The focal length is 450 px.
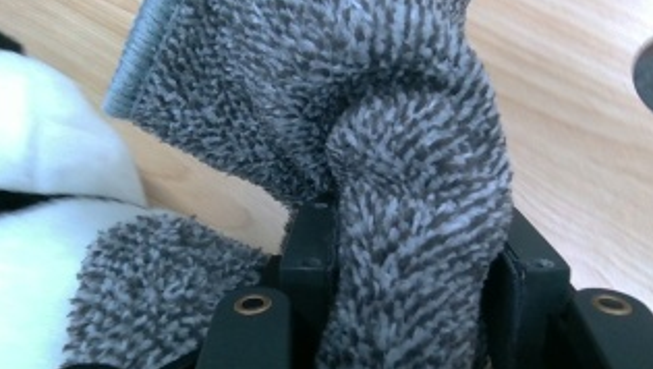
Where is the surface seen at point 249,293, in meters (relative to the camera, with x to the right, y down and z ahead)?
(-0.012, 0.018, 0.075)

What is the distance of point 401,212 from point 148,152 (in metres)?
0.194

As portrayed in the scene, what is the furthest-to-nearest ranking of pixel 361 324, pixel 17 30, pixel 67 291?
pixel 17 30 > pixel 67 291 > pixel 361 324

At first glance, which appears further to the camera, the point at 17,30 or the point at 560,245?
the point at 17,30

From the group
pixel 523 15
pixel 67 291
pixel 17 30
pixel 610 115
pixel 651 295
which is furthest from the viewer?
pixel 17 30

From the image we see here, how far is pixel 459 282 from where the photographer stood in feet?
0.228

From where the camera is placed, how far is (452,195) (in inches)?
2.80

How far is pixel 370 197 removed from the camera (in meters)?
0.075

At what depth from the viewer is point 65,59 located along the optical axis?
26.8 centimetres

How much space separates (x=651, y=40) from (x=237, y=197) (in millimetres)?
209

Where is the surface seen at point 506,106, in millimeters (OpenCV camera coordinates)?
(84, -36, 205)

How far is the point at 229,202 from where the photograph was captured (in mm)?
218

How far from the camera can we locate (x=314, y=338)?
7.5 centimetres

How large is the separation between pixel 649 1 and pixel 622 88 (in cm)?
5.0

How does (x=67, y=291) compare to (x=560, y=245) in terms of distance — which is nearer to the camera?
(x=67, y=291)

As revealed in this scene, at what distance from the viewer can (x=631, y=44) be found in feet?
0.664

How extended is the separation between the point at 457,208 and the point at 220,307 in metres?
0.040

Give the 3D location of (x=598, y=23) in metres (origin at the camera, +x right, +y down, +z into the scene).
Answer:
(0.131, -0.078, 0.209)

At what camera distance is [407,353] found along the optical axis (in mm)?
67

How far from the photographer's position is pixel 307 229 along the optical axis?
0.088 m

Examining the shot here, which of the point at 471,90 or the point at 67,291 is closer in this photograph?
the point at 471,90

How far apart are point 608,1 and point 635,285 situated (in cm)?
13.8

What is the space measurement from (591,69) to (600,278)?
98 millimetres
